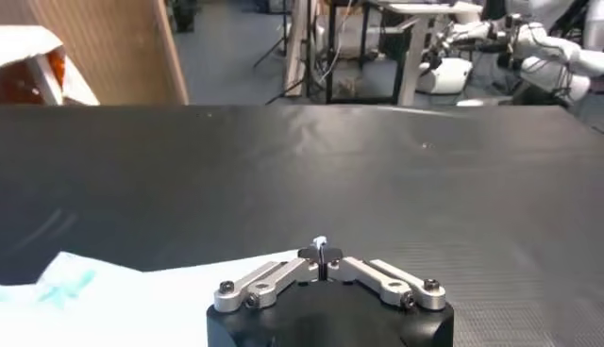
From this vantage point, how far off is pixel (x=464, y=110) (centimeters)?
Approximately 44.6 cm.
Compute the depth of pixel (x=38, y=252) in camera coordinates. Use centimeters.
24.3 cm or so.
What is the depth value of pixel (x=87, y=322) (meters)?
Around 0.197 m.
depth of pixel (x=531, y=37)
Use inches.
42.0 in from the camera.
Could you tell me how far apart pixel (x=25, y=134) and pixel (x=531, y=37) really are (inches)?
About 55.1 in apart.
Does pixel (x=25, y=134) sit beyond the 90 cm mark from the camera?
no
